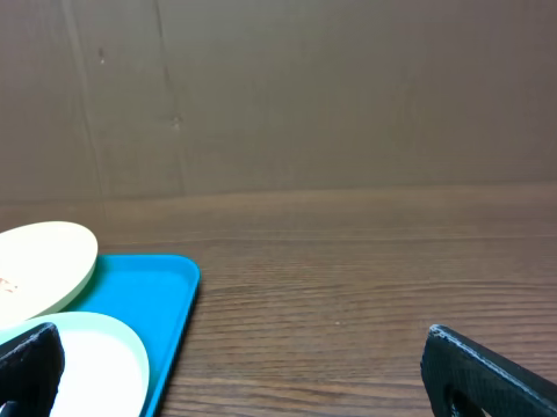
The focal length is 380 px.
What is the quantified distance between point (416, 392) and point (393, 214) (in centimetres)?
30.2

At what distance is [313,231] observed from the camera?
1.714 feet

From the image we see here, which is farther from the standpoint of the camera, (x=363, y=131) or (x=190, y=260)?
(x=363, y=131)

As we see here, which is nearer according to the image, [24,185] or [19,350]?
[19,350]

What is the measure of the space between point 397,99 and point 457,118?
0.101 m

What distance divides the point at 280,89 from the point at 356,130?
0.138m

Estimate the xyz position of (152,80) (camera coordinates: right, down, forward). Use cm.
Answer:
(-19.8, -20.2, 57.3)

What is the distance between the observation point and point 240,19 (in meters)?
0.540

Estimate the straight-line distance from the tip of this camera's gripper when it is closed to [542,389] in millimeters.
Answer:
60

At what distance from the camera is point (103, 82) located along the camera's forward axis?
572mm

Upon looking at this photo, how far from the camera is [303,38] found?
0.554 metres

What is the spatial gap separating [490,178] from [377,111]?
226mm

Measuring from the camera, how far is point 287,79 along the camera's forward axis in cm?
57.8

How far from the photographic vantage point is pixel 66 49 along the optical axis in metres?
0.548

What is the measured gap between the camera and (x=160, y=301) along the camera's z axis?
1.269ft

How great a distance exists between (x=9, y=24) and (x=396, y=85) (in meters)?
0.597

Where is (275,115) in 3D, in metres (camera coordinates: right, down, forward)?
(-0.006, -0.149, 0.601)

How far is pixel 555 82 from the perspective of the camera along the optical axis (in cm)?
59.2

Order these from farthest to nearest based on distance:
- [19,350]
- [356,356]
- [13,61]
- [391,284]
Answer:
[13,61]
[391,284]
[356,356]
[19,350]

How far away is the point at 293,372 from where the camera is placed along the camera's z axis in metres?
0.309

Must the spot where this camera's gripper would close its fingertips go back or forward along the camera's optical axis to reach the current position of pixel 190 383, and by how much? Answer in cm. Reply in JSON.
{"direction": "forward", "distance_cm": 20.3}

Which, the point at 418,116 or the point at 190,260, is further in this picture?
the point at 418,116

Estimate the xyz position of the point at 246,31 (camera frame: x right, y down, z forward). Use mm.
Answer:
(-48, -260, 548)

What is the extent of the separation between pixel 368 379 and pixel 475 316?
0.431 feet

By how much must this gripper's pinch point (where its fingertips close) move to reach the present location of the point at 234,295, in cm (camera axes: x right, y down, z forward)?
(-3.7, 5.8, 30.3)

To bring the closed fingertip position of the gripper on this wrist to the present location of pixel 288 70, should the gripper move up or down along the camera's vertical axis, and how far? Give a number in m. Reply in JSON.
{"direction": "up", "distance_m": 0.244}

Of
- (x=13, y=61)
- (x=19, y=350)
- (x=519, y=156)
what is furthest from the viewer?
(x=519, y=156)
